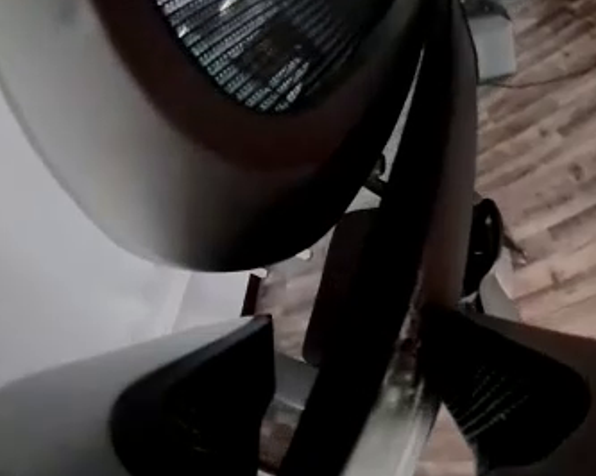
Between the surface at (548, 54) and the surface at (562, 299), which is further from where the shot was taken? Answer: the surface at (548, 54)
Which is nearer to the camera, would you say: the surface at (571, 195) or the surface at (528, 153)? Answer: the surface at (571, 195)
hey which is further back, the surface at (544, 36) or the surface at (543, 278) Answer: the surface at (544, 36)
